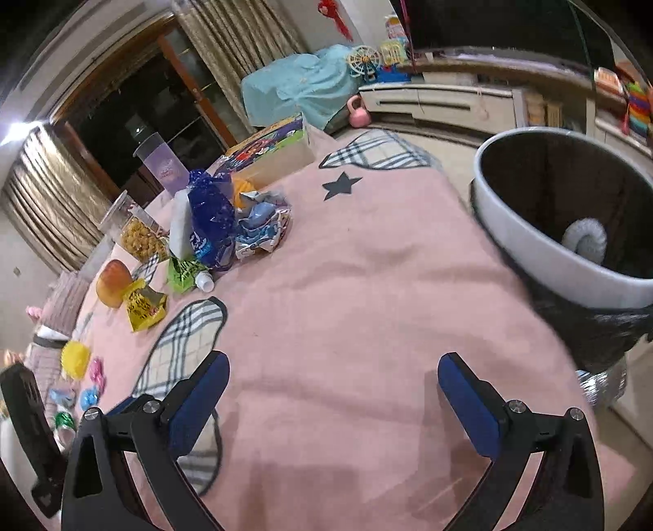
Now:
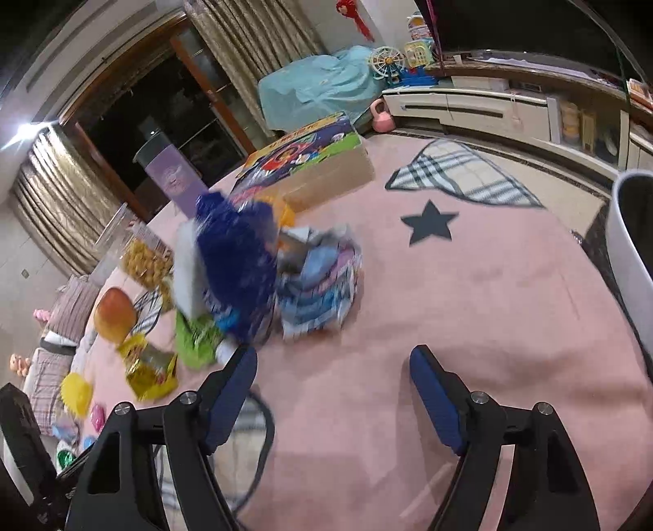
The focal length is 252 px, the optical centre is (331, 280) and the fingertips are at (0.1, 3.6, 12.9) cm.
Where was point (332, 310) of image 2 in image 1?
[265, 236]
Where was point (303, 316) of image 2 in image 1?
[249, 243]
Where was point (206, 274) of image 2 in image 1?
[192, 220]
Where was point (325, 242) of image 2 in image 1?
[267, 200]
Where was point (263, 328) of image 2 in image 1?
[226, 256]
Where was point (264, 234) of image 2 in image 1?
[225, 191]
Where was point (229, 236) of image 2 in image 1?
[206, 193]
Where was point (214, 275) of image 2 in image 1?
[197, 216]
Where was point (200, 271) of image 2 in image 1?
[189, 219]
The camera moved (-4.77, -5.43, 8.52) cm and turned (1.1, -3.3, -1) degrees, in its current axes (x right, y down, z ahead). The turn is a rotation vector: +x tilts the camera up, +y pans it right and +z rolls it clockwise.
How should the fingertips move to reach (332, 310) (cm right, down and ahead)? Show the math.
Same point in image 1: (265, 236)
Lens distortion: small
Without the rotation = (265, 236) rotated by (-1.1, 3.3, 1) degrees = (281, 241)
Parallax in y = 241 - 310 = -69 px
Pixels from centre = 241 - 280 = -39 px
Depth = (focal length · move down - pixels from centre · move ahead) / parallax = (252 · (-5.43) - (-39) · 8.52) / (-69) = (-1368.36 - (-332.28)) / (-69) = -1036.08 / (-69) = 15.0 cm
Right of the camera = (x - centre x) · depth / focal length = (332 - 331) · 15.0 / 252 = 0.1 cm
Down from the camera = (y - centre y) · depth / focal length = (310 - 280) · 15.0 / 252 = 1.8 cm
Offset = (right, down, depth) - fingertips = (0.1, 1.8, 15.0) - (0.1, 3.6, 12.9) = (0.0, -1.8, 2.1) cm
Is that point where the fingertips would close? no
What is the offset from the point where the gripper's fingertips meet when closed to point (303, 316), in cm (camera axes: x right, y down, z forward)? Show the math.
Same point in image 1: (249, 243)
Lens distortion: small
Without the rotation = (249, 243) rotated by (-1.1, 3.3, 1) degrees = (266, 247)
Parallax in y = 247 - 316 = -69 px
Pixels from centre = 247 - 280 = -33 px
Depth = (focal length · move down - pixels from centre · move ahead) / parallax = (252 · (-5.43) - (-33) · 8.52) / (-69) = (-1368.36 - (-281.16)) / (-69) = -1087.2 / (-69) = 15.8 cm
Right of the camera = (x - centre x) · depth / focal length = (303 - 331) · 15.8 / 252 = -1.8 cm
Down from the camera = (y - centre y) · depth / focal length = (316 - 280) · 15.8 / 252 = 2.3 cm
Offset = (right, down, depth) - fingertips = (-1.8, 2.3, 15.8) - (0.1, 3.6, 12.9) = (-1.9, -1.3, 2.9) cm
Is that point where the fingertips would close? no
